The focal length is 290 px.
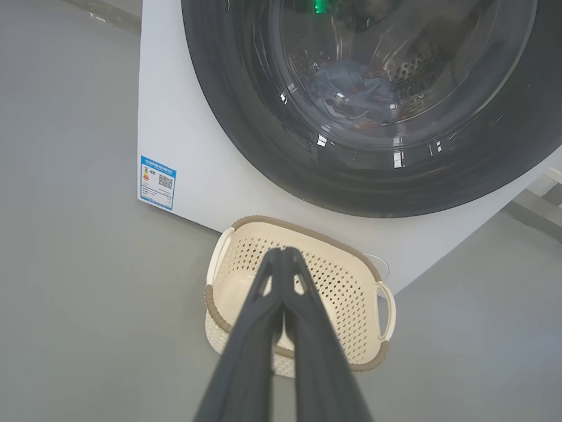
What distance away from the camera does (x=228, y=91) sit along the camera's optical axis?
36.7 cm

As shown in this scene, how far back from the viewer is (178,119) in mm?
437

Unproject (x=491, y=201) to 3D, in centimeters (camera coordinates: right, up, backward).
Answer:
(31.8, 1.4, -42.3)

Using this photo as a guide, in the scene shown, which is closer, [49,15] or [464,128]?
[464,128]

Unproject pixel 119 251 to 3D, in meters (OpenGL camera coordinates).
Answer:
(-0.278, -0.070, -0.513)

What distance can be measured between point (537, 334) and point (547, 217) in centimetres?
73.0

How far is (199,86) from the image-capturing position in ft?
1.300

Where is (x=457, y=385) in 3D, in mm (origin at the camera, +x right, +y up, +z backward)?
(344, -340, -550)

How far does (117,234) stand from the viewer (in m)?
0.533

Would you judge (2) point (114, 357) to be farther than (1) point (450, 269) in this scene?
No

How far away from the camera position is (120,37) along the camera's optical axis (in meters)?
0.871

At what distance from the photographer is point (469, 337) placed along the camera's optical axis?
64.7 centimetres

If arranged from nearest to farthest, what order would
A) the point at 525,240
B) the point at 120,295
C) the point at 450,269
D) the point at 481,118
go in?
the point at 481,118 < the point at 120,295 < the point at 450,269 < the point at 525,240

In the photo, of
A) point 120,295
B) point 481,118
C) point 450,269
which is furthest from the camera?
point 450,269

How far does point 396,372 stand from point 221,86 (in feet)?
1.840

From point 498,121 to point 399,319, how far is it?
444 mm

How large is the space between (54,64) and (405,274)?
3.170ft

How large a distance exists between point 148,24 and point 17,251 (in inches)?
15.54

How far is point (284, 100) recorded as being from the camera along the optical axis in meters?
0.385

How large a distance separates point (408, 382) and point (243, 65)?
590 millimetres

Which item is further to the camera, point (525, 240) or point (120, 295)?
point (525, 240)

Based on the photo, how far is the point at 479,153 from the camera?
34.7 cm

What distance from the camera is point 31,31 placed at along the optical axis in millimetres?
769
